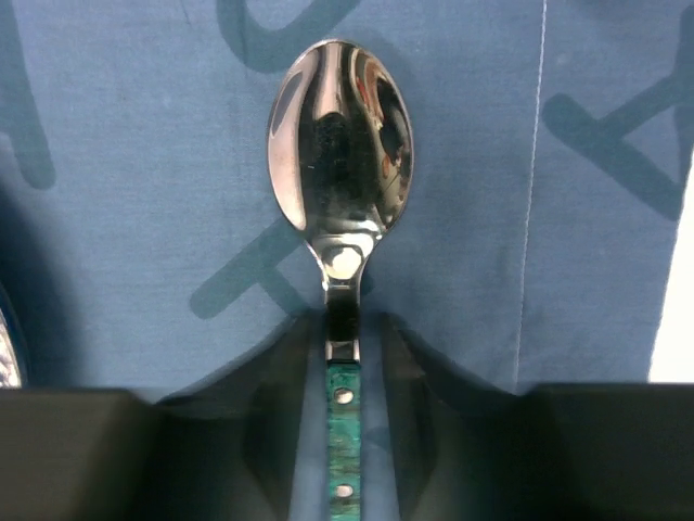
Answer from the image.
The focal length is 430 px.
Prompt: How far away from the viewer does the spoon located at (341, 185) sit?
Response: 0.119 meters

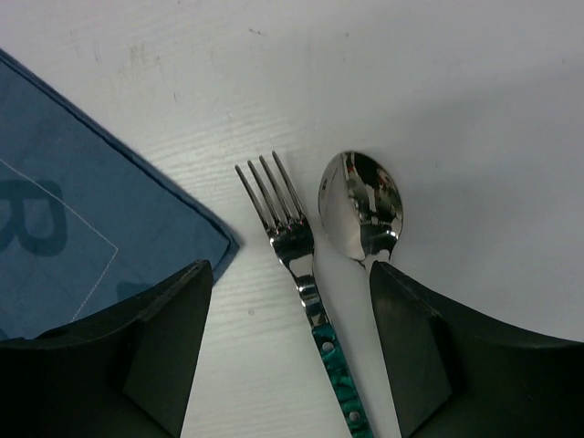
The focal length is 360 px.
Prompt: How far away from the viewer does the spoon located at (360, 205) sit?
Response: 0.171 meters

